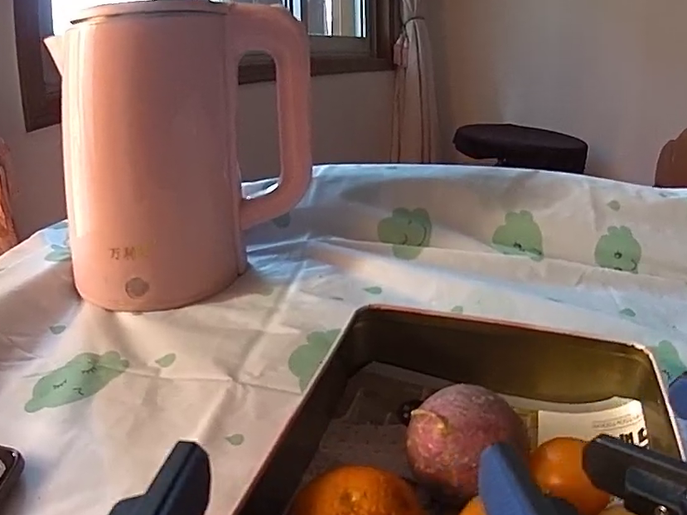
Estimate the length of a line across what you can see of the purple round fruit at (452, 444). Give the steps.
Actual span ≈ 4.4 cm
Edge pixels: (414, 473), (508, 403)
Span in the image = sqrt((508 - 414)^2 + (473 - 403)^2) = 117 px
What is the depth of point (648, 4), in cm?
172.1
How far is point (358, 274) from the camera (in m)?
0.378
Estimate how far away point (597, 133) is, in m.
2.158
